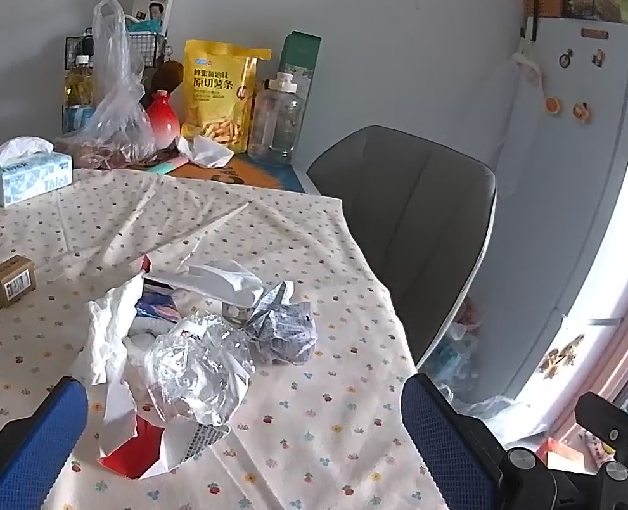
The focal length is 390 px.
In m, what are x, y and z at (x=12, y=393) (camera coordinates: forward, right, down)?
(0.208, -0.215, 0.102)

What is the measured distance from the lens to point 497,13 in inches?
40.70

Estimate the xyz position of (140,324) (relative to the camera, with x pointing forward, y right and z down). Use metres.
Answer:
(0.272, -0.130, 0.053)

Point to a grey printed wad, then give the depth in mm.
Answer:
(282,332), 305 mm

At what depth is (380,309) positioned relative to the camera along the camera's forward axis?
1.457 feet

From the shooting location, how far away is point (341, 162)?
937 millimetres

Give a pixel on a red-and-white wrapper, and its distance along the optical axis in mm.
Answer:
(146,443), 201 mm

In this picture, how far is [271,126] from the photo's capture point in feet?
2.987

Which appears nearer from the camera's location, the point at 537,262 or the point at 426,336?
the point at 426,336

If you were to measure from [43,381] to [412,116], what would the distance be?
3.941 feet

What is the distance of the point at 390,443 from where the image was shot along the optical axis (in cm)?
27.4

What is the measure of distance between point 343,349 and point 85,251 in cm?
30.9

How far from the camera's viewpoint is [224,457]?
229 mm

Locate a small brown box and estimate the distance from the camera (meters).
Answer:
[11,278], 0.280 meters

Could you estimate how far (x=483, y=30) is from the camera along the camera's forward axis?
1.059m

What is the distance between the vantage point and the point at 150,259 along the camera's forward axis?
1.368 feet

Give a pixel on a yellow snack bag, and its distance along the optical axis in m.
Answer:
(219, 98), 0.855 m

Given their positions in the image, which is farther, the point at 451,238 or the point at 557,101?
the point at 557,101

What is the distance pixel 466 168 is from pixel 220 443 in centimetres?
78.6

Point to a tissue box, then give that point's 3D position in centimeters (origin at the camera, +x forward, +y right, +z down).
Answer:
(26, 178), at (46.8, -42.9, -12.4)

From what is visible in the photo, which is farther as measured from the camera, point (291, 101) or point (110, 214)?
point (291, 101)

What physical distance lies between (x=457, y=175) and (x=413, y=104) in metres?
0.436

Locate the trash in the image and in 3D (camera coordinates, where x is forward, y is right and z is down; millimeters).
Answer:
[192,358], at (259, -85, 73)
